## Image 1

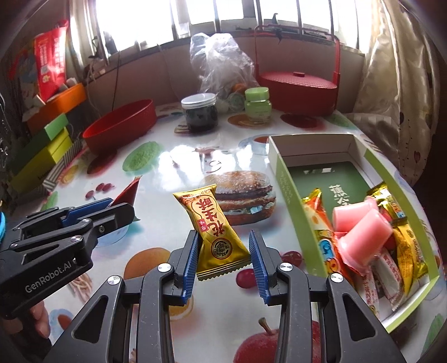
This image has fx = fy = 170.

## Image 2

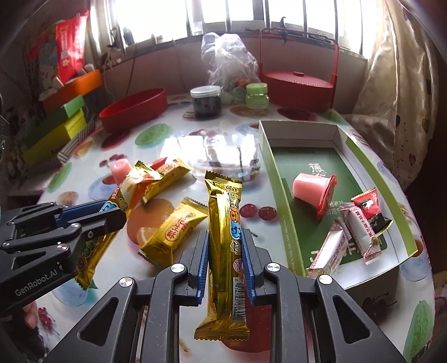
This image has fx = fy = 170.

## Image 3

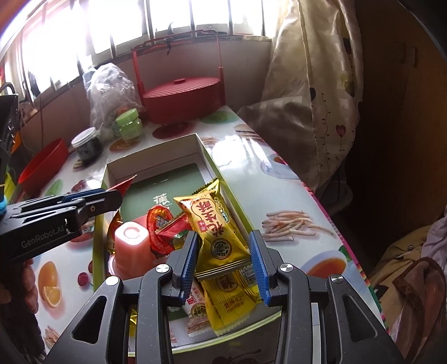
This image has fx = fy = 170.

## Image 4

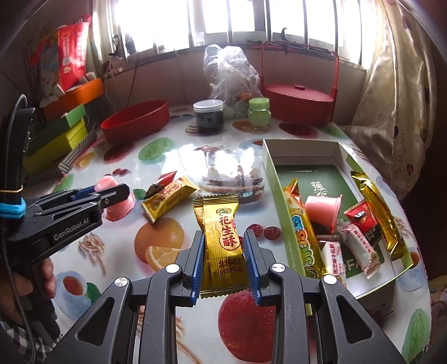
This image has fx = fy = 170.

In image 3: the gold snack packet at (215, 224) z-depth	11.7 cm
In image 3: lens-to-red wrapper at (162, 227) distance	13.9 cm
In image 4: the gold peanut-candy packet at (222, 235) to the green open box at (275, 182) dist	12.0 cm
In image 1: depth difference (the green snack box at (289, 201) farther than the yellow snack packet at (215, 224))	4.7 cm
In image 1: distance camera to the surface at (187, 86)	49.0 cm
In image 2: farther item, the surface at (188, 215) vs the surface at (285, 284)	the surface at (188, 215)
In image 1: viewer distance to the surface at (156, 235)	17.2 cm
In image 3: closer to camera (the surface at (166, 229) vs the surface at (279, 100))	the surface at (166, 229)
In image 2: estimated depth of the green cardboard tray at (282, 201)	15.5 cm
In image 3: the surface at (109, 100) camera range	32.4 cm
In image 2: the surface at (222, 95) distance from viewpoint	39.1 cm
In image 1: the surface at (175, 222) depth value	18.2 cm
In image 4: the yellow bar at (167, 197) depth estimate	21.0 cm
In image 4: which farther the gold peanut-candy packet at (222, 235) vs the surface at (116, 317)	the gold peanut-candy packet at (222, 235)
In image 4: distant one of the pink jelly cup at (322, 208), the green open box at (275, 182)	the green open box
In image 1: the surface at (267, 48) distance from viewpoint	38.9 cm
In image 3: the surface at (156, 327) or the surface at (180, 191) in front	the surface at (156, 327)
